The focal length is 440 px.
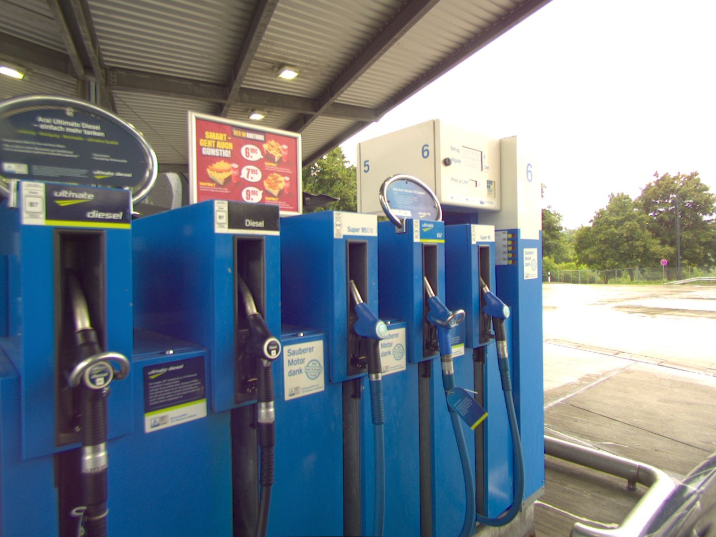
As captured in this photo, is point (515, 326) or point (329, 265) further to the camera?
point (515, 326)

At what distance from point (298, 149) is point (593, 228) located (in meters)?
59.4

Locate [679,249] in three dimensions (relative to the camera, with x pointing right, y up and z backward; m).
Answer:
(34.57, 2.01, -49.61)

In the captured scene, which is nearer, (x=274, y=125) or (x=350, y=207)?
(x=274, y=125)

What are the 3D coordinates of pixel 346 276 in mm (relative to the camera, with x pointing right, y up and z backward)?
(-53, -31, -1915)

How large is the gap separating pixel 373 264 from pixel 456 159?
642 mm

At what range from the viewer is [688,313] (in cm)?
1513

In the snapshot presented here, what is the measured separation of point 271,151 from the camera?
143cm

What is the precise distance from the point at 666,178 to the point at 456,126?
6398cm

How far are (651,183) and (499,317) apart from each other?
5356 cm

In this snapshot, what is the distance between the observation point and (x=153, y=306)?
225cm

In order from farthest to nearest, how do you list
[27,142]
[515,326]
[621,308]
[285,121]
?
[621,308], [27,142], [515,326], [285,121]

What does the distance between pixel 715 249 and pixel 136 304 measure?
61650 millimetres

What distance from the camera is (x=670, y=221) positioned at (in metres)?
54.4

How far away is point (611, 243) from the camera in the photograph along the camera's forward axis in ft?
169

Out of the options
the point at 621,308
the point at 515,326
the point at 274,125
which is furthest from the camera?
the point at 621,308

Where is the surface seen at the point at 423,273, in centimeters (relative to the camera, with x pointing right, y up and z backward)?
(31, -2, -210)

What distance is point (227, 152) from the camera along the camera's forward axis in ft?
4.92

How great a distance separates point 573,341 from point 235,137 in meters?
9.13

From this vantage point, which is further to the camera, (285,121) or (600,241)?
(600,241)

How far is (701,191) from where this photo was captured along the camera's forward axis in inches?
1937

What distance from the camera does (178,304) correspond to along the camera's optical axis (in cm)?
237

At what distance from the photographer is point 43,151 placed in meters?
13.3
